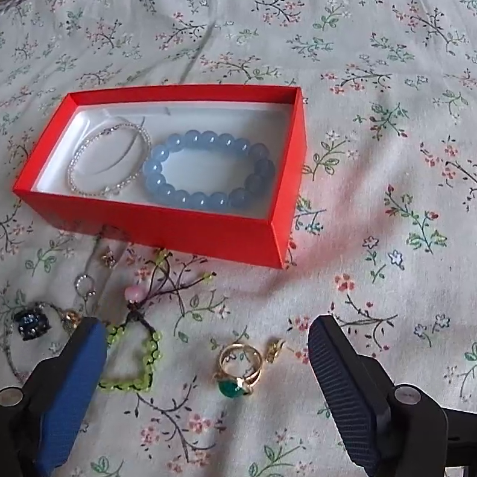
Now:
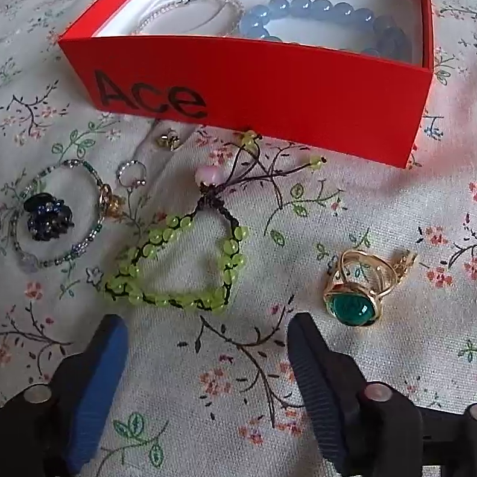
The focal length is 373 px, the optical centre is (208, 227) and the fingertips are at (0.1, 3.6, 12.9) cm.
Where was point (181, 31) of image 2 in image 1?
[103, 172]
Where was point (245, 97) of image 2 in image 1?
[153, 233]
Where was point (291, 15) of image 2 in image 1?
[185, 147]
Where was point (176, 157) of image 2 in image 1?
[113, 273]
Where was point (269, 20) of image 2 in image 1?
[167, 157]
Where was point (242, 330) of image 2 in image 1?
[164, 401]
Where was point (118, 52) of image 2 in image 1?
[57, 204]
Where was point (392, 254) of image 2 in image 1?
[266, 342]
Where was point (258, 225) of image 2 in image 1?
[169, 329]
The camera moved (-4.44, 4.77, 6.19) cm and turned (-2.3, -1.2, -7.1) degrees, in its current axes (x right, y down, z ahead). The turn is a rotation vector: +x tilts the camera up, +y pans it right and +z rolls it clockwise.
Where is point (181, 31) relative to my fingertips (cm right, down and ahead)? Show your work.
Match in image 1: (103, 172)
Lens distortion: too large to triangulate
Depth ≈ 18.1 cm
Right of the camera ≈ -1.5 cm
Down from the camera ≈ -10.6 cm
Offset = (right, down, depth) − fingertips = (-1.5, -10.6, 18.1) − (0.1, 3.6, 12.9) = (-1.6, -14.2, 5.2) cm
Would the fingertips close on that exact spot? no
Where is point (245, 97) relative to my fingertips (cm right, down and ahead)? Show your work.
Match in image 1: (153, 233)
Lens distortion: small
With the camera's turn undone = (153, 233) rotated by (2.3, 1.2, 7.1) degrees = (162, 212)
Parallax in y = 212 − 97 = 115 px
Pixels from centre = 212 − 227 = -15 px
Depth = (focal length × move down − pixels from centre × move ahead) ÷ parallax = (373 × 4.77 − (-15) × 6.19) ÷ 115 = (1779.21 − (-92.85)) ÷ 115 = 1872.06 ÷ 115 = 16.3 cm
Right of the camera ≈ 1.7 cm
Down from the camera ≈ -6.0 cm
Offset = (right, down, depth) − fingertips = (1.7, -6.0, 16.3) − (0.1, 3.6, 12.9) = (1.6, -9.6, 3.4) cm
Would the fingertips close on that exact spot? no
